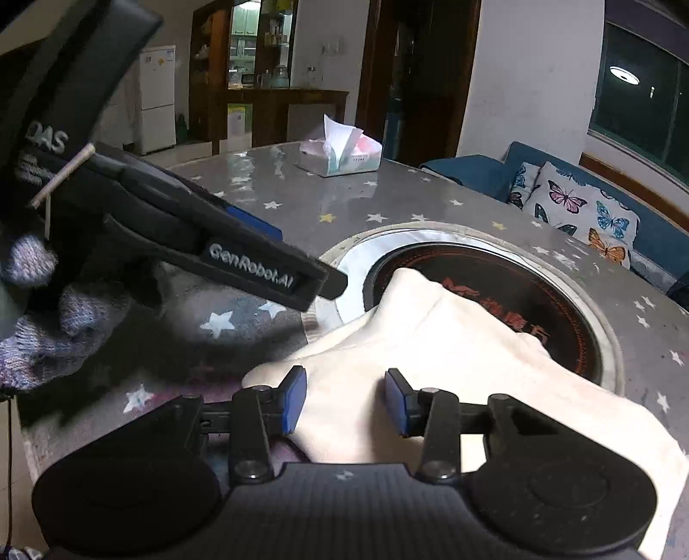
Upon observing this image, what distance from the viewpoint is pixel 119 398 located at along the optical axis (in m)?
0.15

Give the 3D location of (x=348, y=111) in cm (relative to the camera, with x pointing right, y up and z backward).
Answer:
(3.5, 149.3, -225.5)

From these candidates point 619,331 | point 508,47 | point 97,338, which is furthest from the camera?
point 508,47

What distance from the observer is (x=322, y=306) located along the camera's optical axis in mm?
243

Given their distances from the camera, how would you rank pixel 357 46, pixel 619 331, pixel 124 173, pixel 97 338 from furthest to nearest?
pixel 357 46
pixel 619 331
pixel 97 338
pixel 124 173

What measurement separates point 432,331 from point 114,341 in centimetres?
22.2

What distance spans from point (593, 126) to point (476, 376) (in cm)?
248.9

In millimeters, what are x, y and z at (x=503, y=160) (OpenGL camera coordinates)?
(976, 847, -1662)

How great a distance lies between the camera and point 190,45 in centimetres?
304.0

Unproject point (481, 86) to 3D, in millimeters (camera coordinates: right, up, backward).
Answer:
(848, 1309, -1529)

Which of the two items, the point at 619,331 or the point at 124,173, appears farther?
the point at 619,331

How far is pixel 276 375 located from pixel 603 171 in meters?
2.20

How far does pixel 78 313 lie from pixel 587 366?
34.9 cm

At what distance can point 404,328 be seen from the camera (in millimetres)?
202

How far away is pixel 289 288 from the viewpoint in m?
0.12

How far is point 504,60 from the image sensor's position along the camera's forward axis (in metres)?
1.34

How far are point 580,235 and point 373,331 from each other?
1.39 m

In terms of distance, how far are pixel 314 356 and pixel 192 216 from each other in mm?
99

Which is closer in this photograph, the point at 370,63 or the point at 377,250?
the point at 377,250

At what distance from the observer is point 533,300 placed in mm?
286

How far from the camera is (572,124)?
1281mm

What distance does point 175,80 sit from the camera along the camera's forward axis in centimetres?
314.3

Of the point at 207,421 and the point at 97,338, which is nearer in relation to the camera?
the point at 207,421
